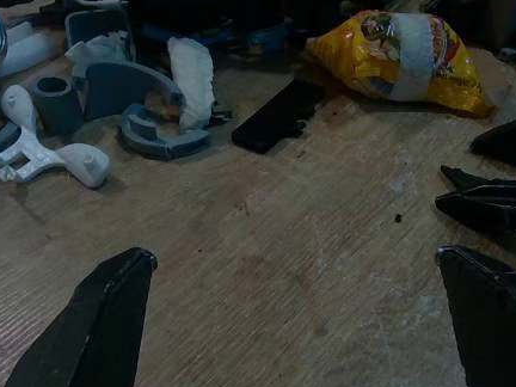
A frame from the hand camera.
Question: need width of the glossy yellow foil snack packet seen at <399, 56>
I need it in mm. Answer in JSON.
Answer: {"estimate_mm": 58}

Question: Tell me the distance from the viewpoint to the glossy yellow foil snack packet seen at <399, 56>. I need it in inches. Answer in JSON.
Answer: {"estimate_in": 12.4}

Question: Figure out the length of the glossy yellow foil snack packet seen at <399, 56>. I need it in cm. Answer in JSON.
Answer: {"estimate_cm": 11.7}

